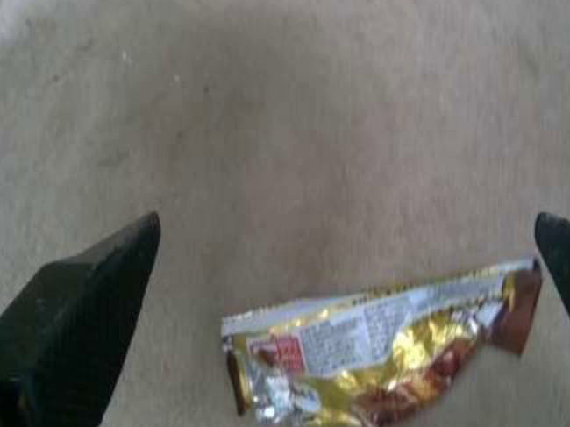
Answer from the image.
Q1. Give the true size of the gold snack wrapper along its longest axis. Measure in cm.
A1. 19.6 cm

Q2. What's the z-distance of the gold snack wrapper from the camera? Measure in cm.
A2. 28.0 cm

